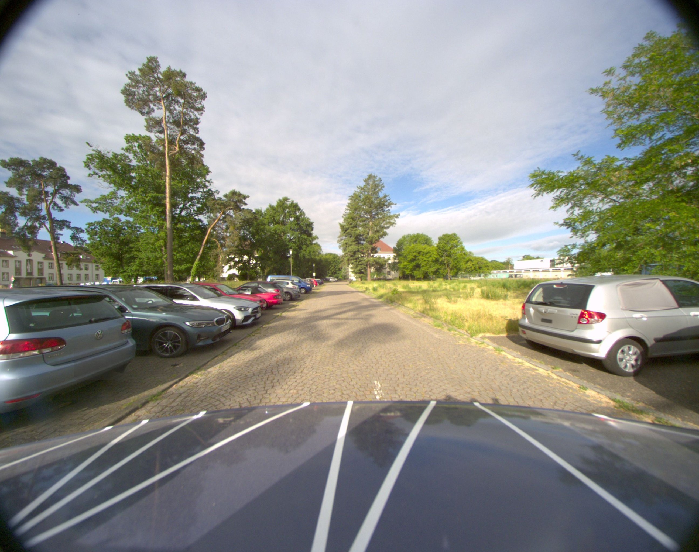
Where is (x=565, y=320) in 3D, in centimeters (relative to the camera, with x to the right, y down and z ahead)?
(353, 68, 403)

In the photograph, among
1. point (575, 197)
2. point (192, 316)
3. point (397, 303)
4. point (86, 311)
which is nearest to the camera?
point (86, 311)

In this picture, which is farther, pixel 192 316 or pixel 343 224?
pixel 343 224

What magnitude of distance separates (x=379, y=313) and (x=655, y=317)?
26.6ft

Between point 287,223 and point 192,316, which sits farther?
point 287,223

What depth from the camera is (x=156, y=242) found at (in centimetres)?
4330

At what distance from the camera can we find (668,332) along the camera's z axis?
360cm

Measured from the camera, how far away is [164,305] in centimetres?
629

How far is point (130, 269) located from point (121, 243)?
676 cm

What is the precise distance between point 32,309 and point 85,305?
0.54 m

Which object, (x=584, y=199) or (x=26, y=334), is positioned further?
(x=584, y=199)

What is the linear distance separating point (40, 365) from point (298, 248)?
73034 mm

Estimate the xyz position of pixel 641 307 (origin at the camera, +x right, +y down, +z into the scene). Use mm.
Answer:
(4409, 443, 3728)

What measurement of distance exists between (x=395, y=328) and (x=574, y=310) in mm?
4494

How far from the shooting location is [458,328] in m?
7.45

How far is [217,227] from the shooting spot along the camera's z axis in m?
48.7

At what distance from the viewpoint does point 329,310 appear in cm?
1263

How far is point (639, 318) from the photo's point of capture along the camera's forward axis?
3.66m

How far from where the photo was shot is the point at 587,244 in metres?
8.28

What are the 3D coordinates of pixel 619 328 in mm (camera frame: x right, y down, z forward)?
(3900, 719, 3563)

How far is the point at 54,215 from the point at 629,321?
65.1 m

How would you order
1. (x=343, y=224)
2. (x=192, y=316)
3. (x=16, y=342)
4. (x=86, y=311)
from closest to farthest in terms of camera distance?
(x=16, y=342), (x=86, y=311), (x=192, y=316), (x=343, y=224)

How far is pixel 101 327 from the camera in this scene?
3434mm
